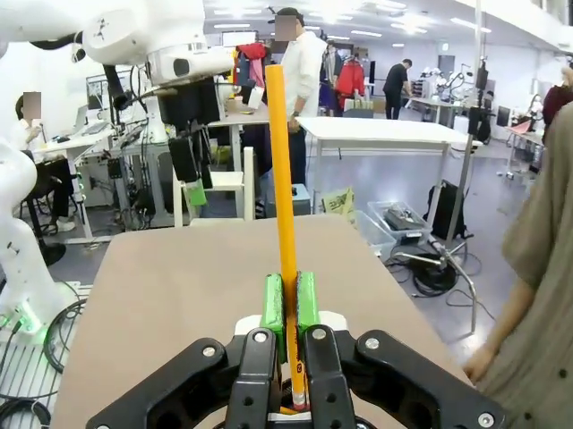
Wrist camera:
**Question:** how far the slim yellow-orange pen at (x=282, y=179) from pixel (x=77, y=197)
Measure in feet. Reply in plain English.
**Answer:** 8.0 feet or so.

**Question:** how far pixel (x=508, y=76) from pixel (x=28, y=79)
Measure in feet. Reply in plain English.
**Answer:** 24.0 feet or so.

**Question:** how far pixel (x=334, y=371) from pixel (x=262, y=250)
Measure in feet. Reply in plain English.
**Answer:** 2.0 feet or so.

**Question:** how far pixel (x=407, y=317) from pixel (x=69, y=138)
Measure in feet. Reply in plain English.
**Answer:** 8.0 feet or so.

